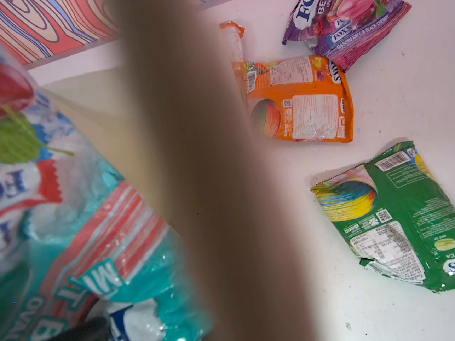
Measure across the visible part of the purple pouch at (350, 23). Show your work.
Real size ≈ 13.6 cm
Opposite edges: (298, 1), (383, 38)
Apparent size = √((383 − 298)² + (38 − 1)²) = 93 px
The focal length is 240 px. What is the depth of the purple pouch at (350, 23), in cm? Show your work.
Distance from the camera = focal length × real size ÷ apparent size = 240 × 13.6 ÷ 93 = 35.1 cm
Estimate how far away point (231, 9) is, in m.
0.442
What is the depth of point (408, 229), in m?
0.263
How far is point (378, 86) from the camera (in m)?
0.335
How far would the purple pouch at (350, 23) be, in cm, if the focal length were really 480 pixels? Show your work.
Distance from the camera = focal length × real size ÷ apparent size = 480 × 13.6 ÷ 93 = 70.2 cm
